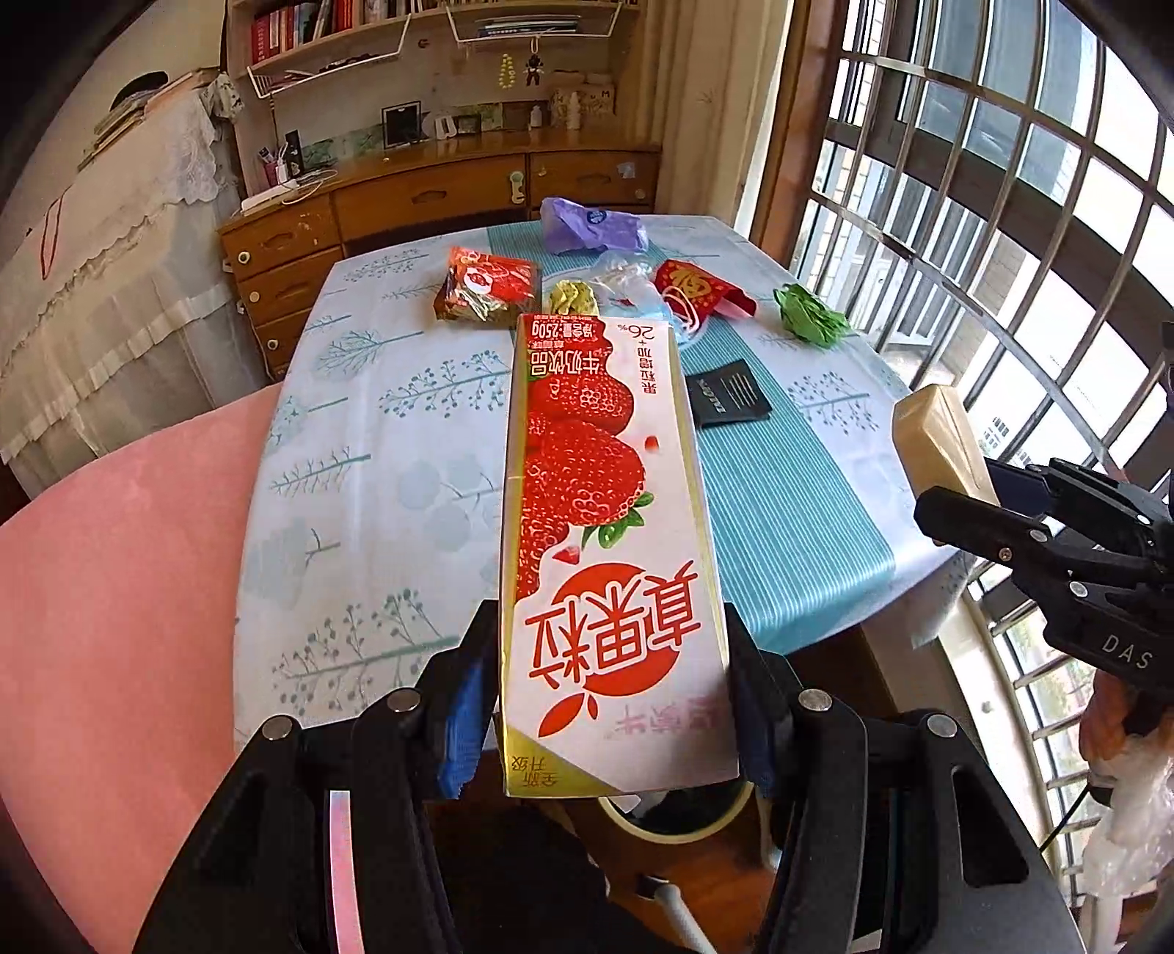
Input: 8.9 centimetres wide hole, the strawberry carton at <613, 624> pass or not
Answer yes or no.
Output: Yes.
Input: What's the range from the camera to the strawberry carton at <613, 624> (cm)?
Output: Roughly 9.1 centimetres.
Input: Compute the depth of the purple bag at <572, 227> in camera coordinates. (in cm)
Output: Roughly 49.2 centimetres.
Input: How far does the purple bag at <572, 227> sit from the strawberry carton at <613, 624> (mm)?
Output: Roughly 548 millimetres.
